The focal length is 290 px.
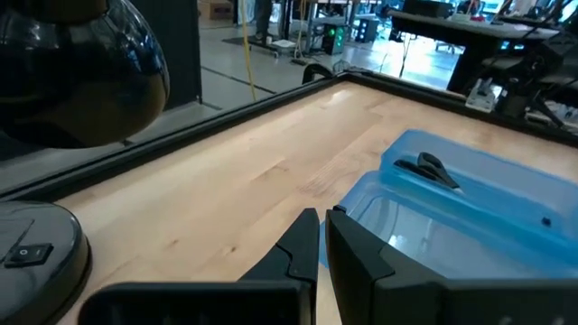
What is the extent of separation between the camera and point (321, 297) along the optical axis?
23.4 cm

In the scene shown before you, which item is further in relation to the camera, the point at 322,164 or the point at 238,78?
the point at 238,78

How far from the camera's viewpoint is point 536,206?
0.36 meters

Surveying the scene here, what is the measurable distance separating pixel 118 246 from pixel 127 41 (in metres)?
0.17

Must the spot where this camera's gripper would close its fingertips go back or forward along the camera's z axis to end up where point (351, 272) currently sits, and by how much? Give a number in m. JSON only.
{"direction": "back", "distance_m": 0.035}

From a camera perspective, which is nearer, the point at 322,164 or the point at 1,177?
the point at 322,164

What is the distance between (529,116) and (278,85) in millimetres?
2941

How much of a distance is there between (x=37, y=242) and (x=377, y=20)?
5.62m

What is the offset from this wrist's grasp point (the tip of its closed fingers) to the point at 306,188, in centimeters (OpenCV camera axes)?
(0.8, 0.8, 24.8)

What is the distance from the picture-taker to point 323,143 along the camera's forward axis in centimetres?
46.4

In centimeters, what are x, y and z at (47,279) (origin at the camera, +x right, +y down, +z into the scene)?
(-16.4, 7.7, 19.5)

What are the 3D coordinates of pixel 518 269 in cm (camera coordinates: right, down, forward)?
(21.6, 9.9, 27.5)

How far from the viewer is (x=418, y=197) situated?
0.33m

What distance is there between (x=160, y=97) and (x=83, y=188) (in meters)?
0.16

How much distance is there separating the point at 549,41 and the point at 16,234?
79.2cm

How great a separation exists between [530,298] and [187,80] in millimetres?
2767

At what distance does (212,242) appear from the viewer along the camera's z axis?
27.1 cm

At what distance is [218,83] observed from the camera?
3.20 metres

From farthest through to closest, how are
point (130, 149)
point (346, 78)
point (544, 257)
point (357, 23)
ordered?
1. point (357, 23)
2. point (346, 78)
3. point (130, 149)
4. point (544, 257)

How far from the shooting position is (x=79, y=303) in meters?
0.21

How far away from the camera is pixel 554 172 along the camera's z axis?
0.46m

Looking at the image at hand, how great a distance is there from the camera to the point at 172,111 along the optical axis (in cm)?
246.7

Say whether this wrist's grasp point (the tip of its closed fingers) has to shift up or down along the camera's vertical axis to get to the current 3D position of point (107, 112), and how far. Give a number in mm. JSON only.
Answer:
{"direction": "up", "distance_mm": 56}

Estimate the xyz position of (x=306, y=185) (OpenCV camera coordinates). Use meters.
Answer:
(0.019, 0.025, 0.364)

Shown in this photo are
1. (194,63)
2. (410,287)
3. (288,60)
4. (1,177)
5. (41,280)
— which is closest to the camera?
(410,287)

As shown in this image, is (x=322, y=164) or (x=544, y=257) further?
(x=322, y=164)

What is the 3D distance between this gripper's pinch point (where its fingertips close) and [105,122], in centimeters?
17.5
